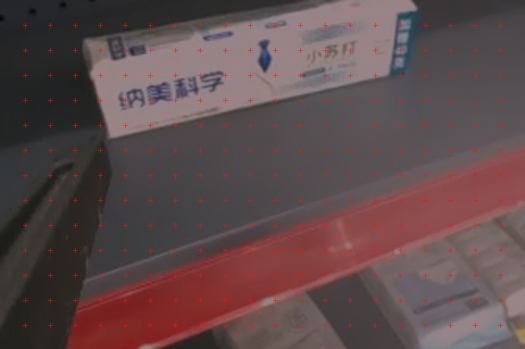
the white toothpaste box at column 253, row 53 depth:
41 cm.
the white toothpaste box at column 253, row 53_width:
6 cm.
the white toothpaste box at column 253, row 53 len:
22 cm.
